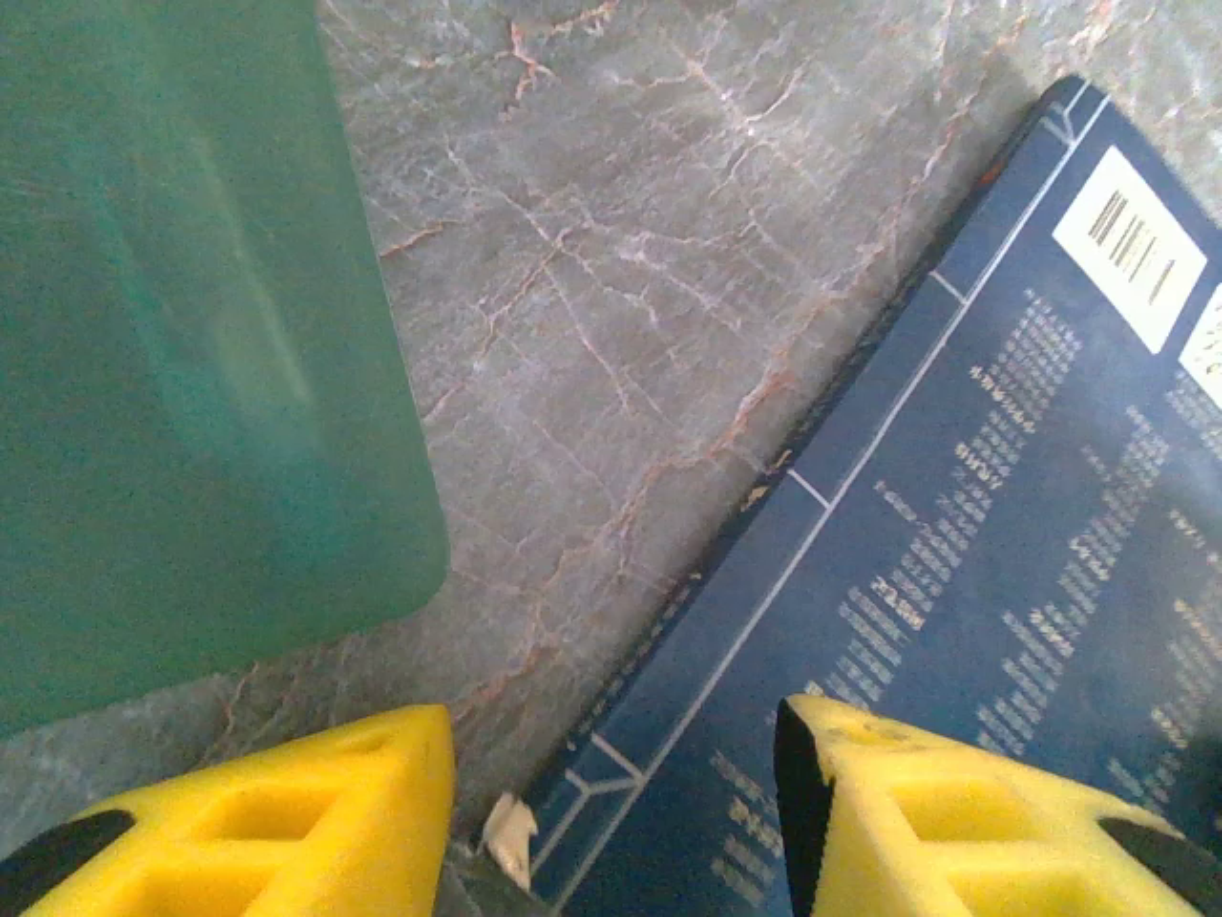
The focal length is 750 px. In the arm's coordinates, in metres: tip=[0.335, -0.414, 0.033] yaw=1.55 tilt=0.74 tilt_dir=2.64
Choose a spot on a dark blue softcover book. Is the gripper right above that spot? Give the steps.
Dark blue softcover book: at (955, 497)
Where the gripper would land: (590, 729)
Gap right in the image ≈ 0.063 m
Gap up in the image ≈ 0.033 m
Image right, in the arm's axes = (cos(yaw), sin(yaw)) = (cos(1.55), sin(1.55)) = (0.021, 1.000)
Image up, in the arm's axes = (-sin(yaw), cos(yaw)) = (-1.000, 0.021)
Move = gap right * image right + gap up * image up = 0.063 * (0.021, 1.000) + 0.033 * (-1.000, 0.021) = (-0.032, 0.064) m
Target = tip + move = (0.335, -0.414) + (-0.032, 0.064) = (0.303, -0.350) m
Distance to move = sqrt((-0.032)^2 + 0.064^2) = 0.072 m
Lined up (within 0.02 m)? 0.072 >= 0.02, so no
